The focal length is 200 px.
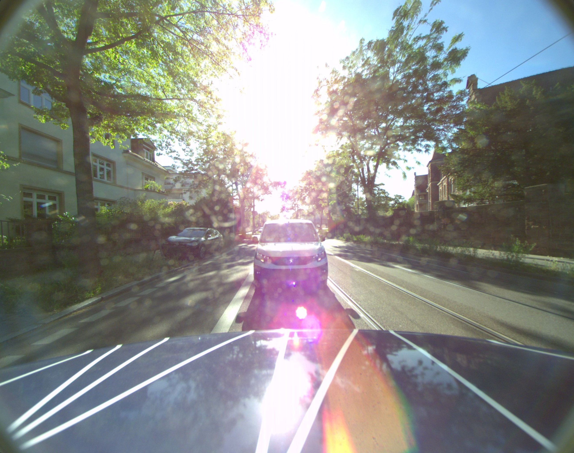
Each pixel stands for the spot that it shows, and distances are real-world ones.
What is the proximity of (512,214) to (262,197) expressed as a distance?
34379 mm

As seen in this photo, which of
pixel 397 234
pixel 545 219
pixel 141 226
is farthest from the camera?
pixel 397 234

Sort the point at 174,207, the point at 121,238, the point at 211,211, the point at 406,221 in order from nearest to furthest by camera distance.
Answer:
the point at 121,238
the point at 406,221
the point at 174,207
the point at 211,211

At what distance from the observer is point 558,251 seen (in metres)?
7.49

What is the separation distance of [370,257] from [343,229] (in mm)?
22754

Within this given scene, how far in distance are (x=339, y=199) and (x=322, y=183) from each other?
16.4 m

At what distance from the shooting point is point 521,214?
28.2 feet

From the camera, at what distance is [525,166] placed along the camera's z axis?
11326mm

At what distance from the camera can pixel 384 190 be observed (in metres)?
44.1

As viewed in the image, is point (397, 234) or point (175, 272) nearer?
point (175, 272)

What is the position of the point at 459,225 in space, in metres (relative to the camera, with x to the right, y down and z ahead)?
(9.85, -0.18, 11.60)

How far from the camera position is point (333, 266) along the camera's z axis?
8.15 meters

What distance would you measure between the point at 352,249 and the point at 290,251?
10.5 meters

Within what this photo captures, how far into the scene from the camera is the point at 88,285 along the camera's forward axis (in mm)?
5184

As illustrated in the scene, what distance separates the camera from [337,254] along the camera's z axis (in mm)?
11792

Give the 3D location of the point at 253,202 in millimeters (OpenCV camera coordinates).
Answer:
(-7423, -5566, 42694)

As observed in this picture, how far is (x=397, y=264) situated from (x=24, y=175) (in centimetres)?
1911

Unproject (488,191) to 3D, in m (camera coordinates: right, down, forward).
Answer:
(16.77, -3.09, 16.83)

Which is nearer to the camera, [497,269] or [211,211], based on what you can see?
[497,269]

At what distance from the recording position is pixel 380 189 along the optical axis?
42788 mm

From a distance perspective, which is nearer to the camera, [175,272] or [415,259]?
[175,272]

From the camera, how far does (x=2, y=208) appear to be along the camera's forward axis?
31.5ft

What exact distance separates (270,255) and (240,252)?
372 inches
